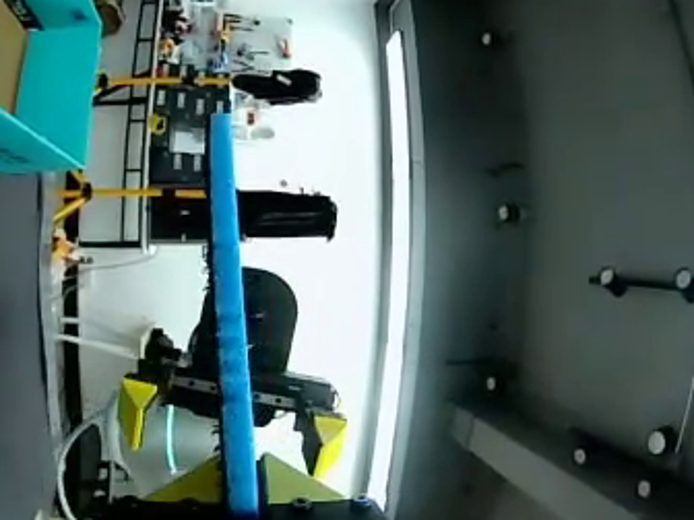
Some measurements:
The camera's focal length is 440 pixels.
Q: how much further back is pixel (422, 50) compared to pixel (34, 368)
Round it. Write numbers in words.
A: Two hundred fifty-eight centimetres.
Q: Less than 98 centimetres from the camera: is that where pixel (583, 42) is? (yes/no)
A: No.
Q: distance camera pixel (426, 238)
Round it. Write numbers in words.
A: Three hundred twenty-eight centimetres.
